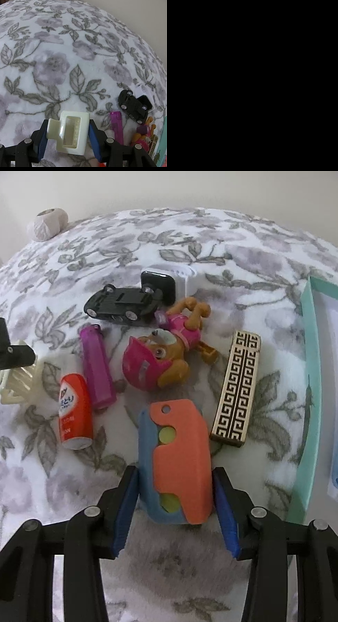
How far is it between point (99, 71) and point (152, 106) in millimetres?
128

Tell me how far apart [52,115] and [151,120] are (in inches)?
7.55

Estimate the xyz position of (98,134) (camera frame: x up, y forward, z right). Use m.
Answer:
(-0.045, 0.082, 0.015)

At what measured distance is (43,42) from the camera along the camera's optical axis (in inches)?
7.04

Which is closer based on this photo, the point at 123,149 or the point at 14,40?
the point at 123,149

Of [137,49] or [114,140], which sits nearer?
[114,140]

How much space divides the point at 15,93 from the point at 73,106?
0.304 ft

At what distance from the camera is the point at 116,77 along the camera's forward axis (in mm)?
196

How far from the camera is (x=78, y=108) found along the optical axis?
0.146 metres

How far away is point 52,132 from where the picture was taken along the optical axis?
0.294 ft

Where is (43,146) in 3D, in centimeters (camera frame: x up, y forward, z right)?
(-5.3, 6.7, -3.3)

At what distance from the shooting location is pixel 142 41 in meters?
0.331

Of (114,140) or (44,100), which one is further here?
(44,100)

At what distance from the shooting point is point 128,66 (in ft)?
0.733

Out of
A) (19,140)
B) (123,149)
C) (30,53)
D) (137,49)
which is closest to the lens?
(123,149)

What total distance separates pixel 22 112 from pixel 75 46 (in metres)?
0.157

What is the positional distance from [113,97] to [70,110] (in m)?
0.083

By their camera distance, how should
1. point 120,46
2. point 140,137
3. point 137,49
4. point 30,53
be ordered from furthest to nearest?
point 137,49 > point 120,46 > point 30,53 > point 140,137

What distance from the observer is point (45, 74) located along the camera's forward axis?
0.498 ft

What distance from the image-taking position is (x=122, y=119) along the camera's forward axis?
16.2cm

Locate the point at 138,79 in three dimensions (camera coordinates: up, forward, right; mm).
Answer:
(14, 219, 136)

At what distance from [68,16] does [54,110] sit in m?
0.271

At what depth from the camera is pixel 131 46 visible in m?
0.274
